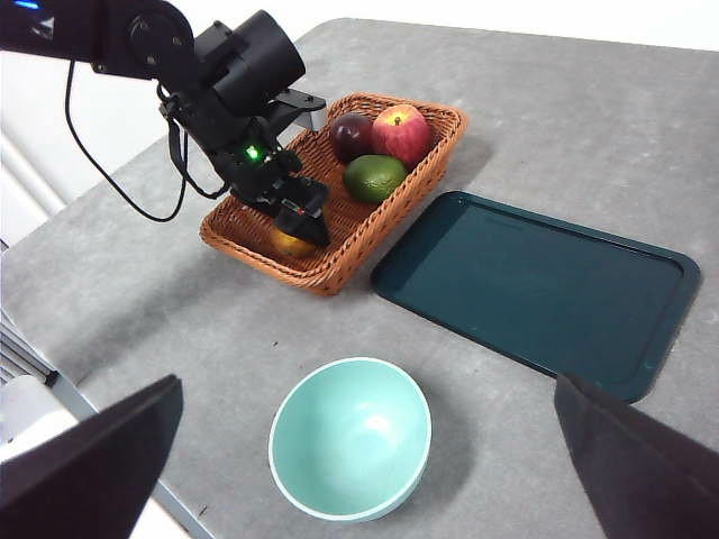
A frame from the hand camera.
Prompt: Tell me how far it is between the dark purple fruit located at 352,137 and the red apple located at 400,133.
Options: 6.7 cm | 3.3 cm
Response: 6.7 cm

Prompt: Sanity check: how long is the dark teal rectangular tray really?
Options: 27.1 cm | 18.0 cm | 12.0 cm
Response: 27.1 cm

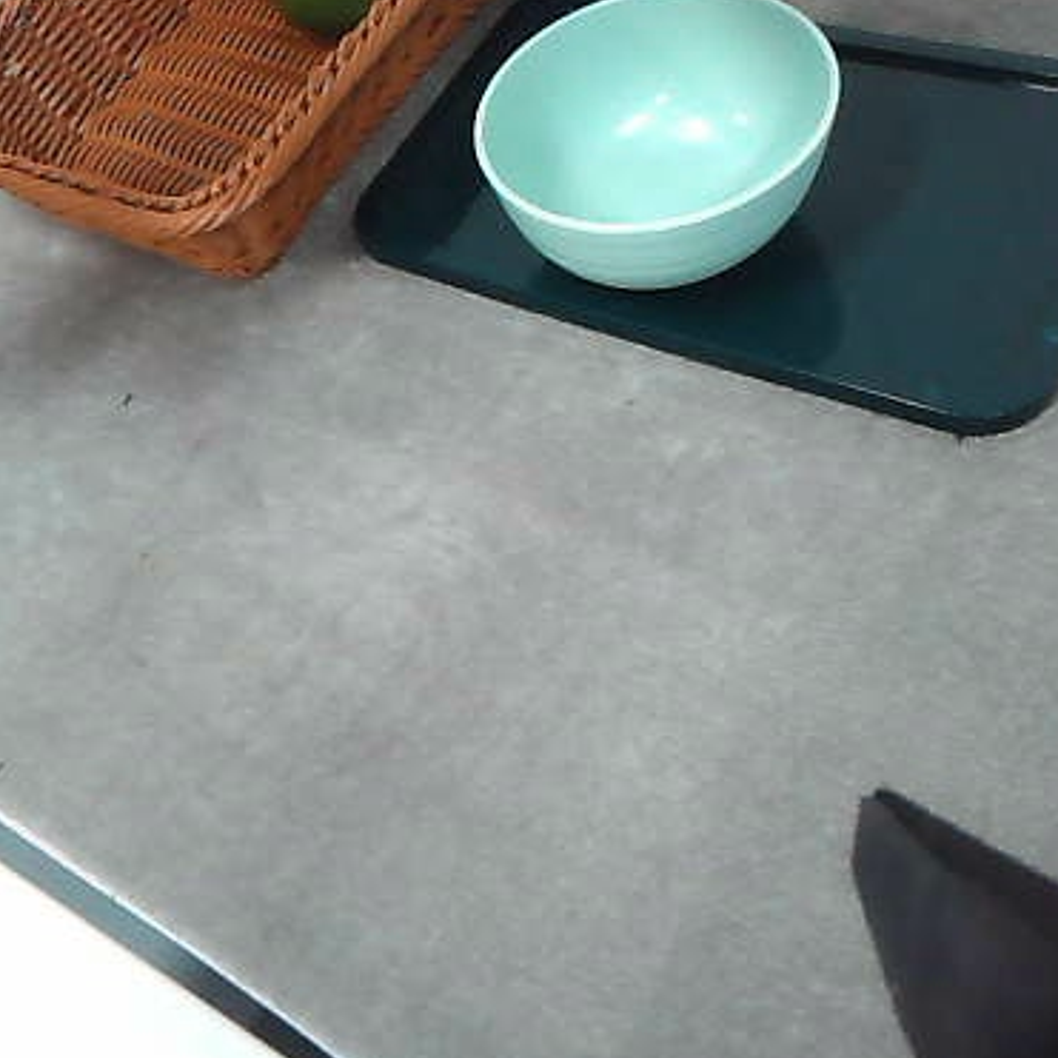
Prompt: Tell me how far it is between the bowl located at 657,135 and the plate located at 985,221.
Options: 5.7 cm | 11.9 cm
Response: 11.9 cm

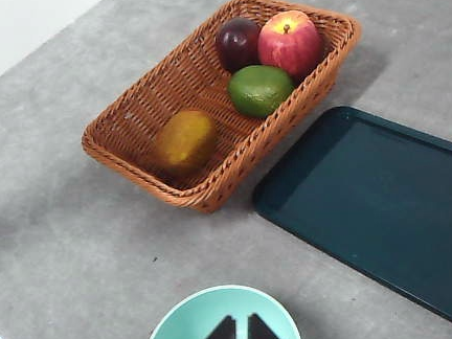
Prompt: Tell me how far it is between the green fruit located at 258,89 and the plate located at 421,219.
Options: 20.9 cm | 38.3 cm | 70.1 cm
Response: 20.9 cm

